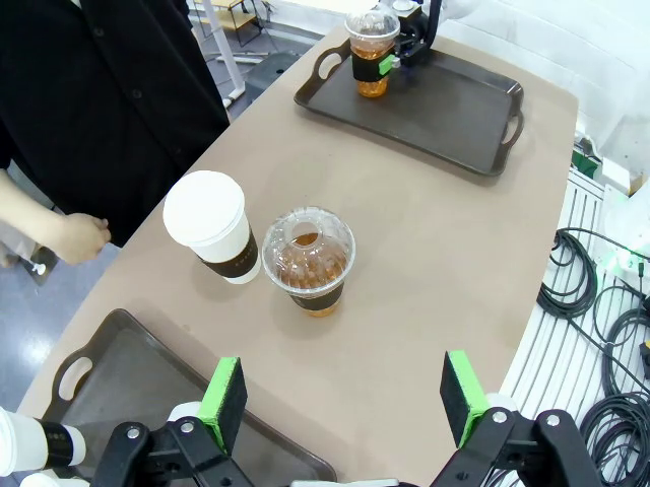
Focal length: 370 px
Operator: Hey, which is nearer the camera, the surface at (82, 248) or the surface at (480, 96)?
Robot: the surface at (82, 248)
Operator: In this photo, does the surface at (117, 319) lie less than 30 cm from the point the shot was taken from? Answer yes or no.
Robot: no
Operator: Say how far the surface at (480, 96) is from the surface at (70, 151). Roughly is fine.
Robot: 75 cm
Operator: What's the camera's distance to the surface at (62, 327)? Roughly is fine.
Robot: 138 cm
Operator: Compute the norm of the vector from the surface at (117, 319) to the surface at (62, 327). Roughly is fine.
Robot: 132 cm
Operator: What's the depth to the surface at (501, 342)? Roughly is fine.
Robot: 45 cm
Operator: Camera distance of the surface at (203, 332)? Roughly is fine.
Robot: 48 cm
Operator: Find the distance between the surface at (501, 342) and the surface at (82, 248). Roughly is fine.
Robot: 63 cm
